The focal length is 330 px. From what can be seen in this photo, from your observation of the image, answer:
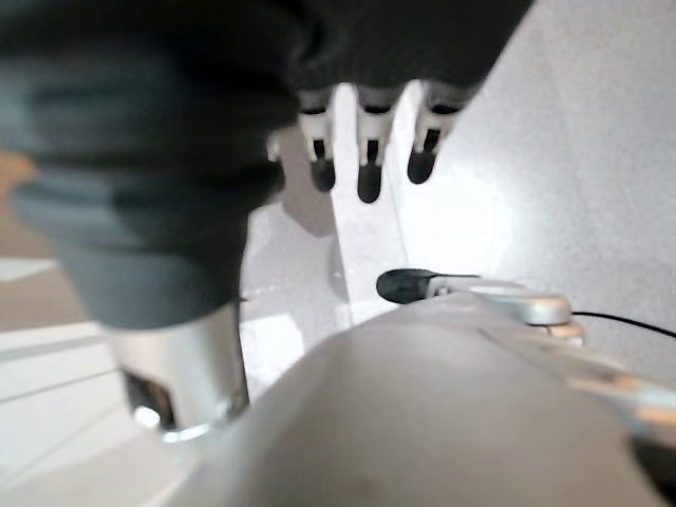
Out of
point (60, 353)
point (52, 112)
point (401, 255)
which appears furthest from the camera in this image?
point (401, 255)

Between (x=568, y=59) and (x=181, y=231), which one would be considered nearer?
(x=181, y=231)

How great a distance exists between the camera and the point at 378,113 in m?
0.14

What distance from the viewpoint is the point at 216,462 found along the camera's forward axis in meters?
0.07

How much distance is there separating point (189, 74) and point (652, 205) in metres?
0.70

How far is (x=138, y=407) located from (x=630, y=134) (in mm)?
740

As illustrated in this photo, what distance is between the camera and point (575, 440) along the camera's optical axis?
0.07 metres

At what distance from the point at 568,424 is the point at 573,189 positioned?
61.9 centimetres

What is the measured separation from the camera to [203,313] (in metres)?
0.08

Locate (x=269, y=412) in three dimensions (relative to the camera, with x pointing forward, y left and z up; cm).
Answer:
(8.0, 1.2, -3.4)

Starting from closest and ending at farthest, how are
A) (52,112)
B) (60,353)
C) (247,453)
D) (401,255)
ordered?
(52,112) < (247,453) < (60,353) < (401,255)

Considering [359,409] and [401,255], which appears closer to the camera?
[359,409]

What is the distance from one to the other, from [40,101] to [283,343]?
0.66m

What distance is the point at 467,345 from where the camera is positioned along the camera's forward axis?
0.338ft

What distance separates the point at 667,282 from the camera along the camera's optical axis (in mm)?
495

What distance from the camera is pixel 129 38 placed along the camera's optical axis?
0.146 feet

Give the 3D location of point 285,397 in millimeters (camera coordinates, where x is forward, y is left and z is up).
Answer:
(84, 9, -32)

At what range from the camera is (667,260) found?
49.8 centimetres

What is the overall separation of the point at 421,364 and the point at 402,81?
2.89 inches

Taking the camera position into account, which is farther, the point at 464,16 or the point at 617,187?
the point at 617,187

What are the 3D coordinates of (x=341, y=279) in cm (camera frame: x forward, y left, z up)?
(66.0, -3.9, -1.9)

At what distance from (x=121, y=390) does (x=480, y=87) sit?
55.4 centimetres

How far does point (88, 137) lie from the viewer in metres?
0.05
